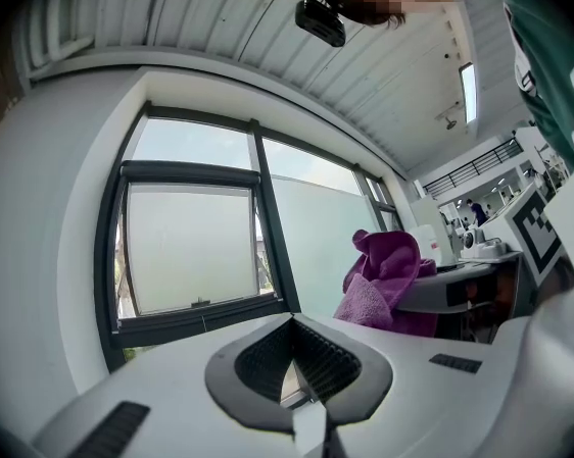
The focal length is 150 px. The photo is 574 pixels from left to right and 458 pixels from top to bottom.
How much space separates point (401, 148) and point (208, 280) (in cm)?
327.6

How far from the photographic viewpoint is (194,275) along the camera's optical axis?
74.9 centimetres

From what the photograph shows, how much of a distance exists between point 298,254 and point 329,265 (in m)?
0.320

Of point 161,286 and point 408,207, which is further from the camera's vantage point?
point 408,207

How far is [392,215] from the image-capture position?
2313 millimetres

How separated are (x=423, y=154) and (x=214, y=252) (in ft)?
12.545

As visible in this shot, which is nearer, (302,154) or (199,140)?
(199,140)

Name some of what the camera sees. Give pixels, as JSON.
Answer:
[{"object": "crumpled purple cloth", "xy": [381, 283]}]

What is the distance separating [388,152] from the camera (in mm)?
2240

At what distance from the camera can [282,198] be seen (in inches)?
44.97

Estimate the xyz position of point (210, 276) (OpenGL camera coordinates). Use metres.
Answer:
(-0.431, -0.267, -0.795)

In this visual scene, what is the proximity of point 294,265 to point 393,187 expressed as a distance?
99.30 inches

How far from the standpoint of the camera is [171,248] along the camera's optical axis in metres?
0.718

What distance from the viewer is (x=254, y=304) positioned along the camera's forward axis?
2.325 feet

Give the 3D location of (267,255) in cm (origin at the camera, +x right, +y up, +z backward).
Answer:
(-11.3, -15.0, -85.9)

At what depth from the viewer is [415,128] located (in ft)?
5.586

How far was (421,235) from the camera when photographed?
1.203 meters

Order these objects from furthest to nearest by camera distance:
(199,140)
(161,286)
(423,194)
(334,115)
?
(423,194), (334,115), (199,140), (161,286)
